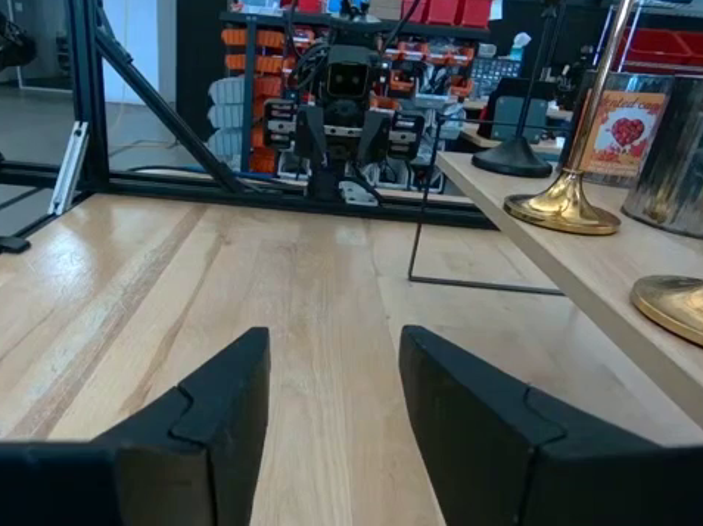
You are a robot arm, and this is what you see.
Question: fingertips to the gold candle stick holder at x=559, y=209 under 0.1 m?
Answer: no

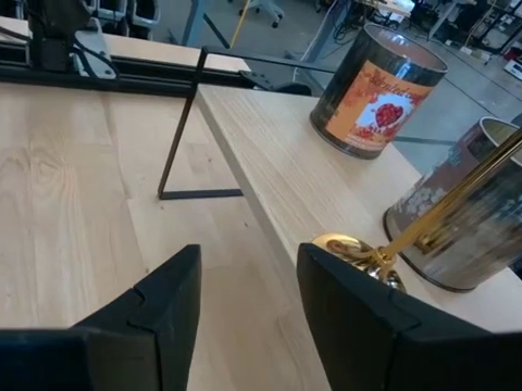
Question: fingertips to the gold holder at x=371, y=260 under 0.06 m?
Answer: no

